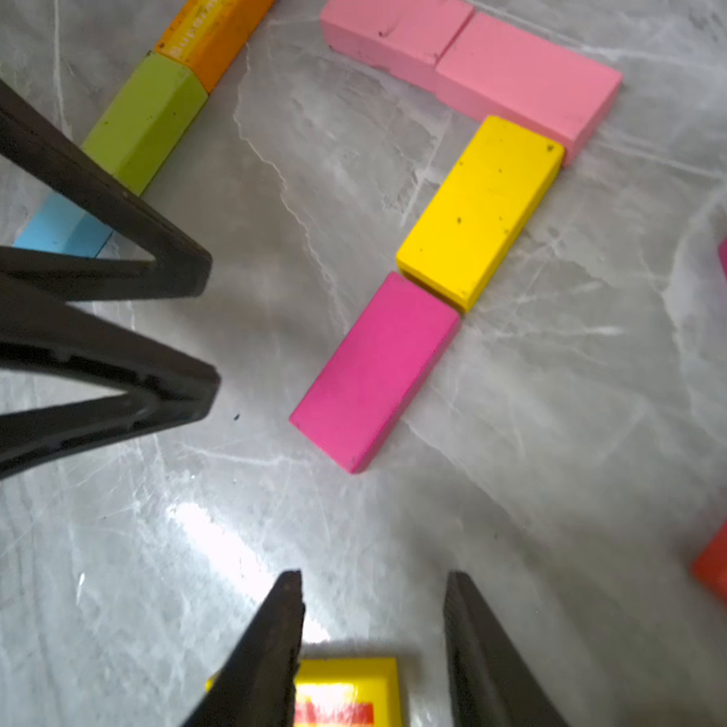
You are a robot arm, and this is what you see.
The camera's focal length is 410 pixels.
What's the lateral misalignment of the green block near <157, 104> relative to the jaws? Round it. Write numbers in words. left: ten centimetres
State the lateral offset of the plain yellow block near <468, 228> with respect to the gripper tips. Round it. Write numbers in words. right: three centimetres
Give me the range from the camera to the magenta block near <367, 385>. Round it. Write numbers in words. thirteen centimetres
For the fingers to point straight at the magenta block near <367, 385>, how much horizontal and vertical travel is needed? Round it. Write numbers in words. left: zero centimetres, up: two centimetres
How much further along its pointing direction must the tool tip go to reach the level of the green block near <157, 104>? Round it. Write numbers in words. fifteen centimetres
